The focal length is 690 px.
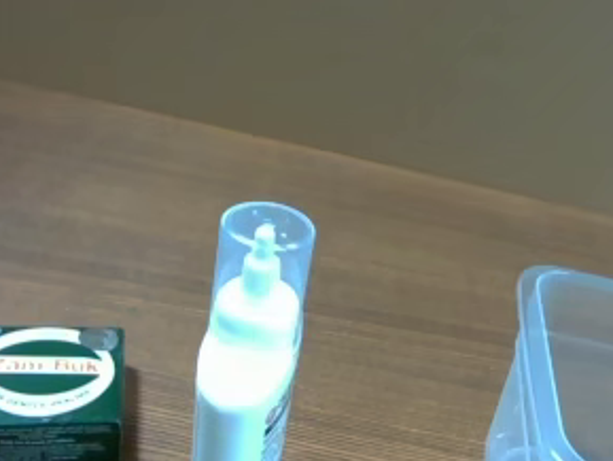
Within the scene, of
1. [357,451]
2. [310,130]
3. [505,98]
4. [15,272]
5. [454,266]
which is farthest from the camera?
[310,130]

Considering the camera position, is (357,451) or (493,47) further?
(493,47)

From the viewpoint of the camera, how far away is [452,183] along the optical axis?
23.64 inches

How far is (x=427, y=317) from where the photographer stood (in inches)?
16.60

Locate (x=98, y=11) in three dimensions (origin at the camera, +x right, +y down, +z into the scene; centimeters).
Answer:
(-16.8, -18.0, 59.4)

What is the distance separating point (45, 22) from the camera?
23.90 inches

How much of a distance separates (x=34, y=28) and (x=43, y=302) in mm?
318

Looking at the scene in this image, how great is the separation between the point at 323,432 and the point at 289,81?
34.5cm

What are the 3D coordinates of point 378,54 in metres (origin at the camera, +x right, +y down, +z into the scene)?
(0.061, -0.144, 0.565)

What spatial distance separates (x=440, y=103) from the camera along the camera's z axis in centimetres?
57.5

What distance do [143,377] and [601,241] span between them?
38.8cm

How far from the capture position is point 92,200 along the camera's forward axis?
19.09 inches

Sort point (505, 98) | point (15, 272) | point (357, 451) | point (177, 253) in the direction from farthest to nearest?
1. point (505, 98)
2. point (177, 253)
3. point (15, 272)
4. point (357, 451)

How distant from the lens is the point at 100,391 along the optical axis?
0.981ft

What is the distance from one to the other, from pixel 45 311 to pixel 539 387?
0.264 m

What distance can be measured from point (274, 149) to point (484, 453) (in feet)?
1.142

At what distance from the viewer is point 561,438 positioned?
0.208 metres

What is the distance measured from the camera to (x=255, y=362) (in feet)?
0.703

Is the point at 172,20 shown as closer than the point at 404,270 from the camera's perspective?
No

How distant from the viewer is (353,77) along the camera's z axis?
0.579 meters

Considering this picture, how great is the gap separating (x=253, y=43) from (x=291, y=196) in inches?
5.51

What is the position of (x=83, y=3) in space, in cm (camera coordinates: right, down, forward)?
(-17.9, -18.6, 59.2)

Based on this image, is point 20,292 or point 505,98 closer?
point 20,292
